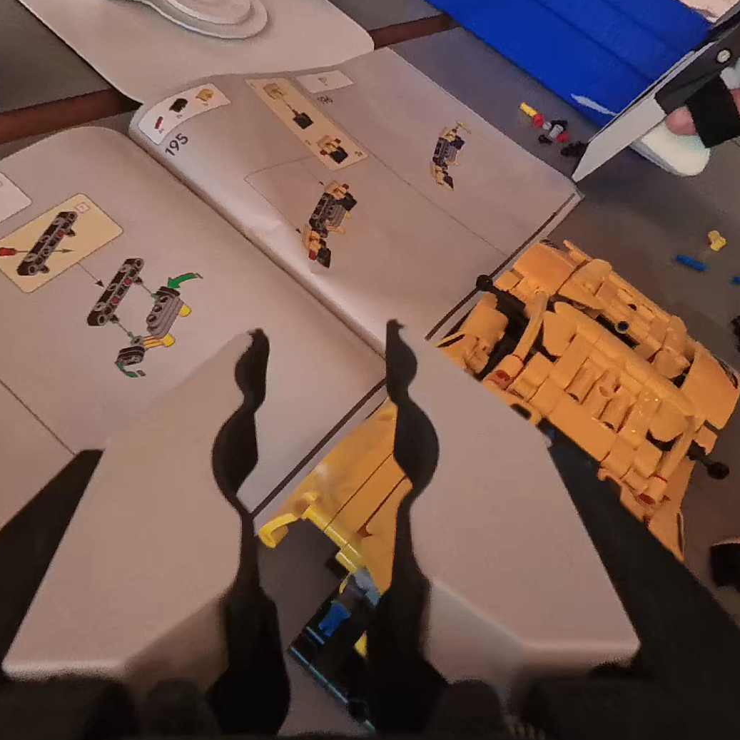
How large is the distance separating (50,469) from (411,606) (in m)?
0.160

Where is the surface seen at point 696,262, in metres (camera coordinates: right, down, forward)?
(0.236, -0.077, 0.438)

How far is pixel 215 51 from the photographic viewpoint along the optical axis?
370mm

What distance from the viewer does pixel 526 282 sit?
28.3cm

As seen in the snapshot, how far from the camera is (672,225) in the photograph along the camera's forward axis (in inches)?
18.32

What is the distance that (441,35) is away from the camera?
1.692 ft

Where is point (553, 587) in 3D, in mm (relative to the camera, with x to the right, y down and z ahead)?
(23, 27, 72)

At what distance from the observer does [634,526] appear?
82mm

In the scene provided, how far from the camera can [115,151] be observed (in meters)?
0.266

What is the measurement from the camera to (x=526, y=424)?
10.1 cm

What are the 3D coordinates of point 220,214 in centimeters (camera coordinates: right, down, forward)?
(-7.5, -7.6, 28.2)

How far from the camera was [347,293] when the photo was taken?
0.273 meters

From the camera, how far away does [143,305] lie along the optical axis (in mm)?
230
